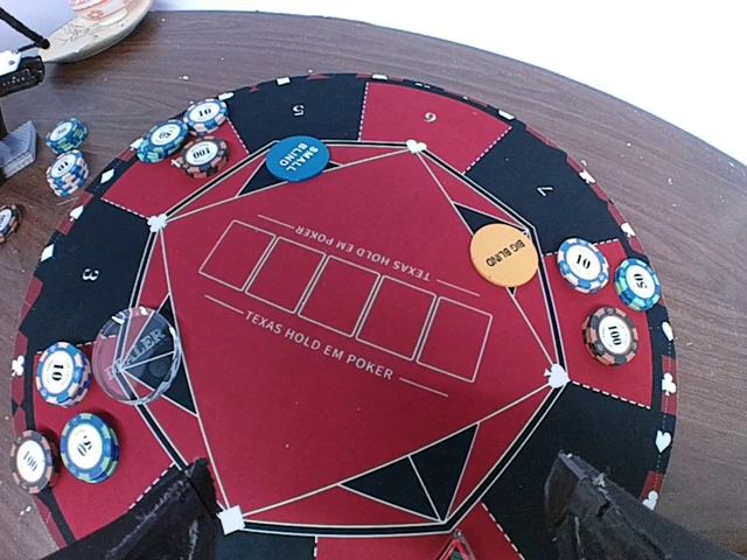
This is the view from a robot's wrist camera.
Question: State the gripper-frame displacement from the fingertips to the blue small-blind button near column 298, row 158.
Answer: Left 6.4 centimeters, up 5.4 centimeters and forward 23.7 centimeters.

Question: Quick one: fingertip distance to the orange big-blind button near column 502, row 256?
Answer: About 19.4 centimeters.

